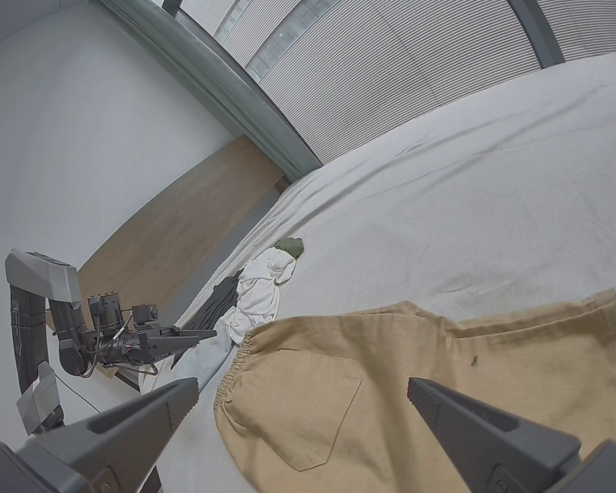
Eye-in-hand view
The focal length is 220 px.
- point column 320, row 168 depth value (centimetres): 130
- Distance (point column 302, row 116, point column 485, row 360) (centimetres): 144
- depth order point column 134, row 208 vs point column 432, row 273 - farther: point column 134, row 208
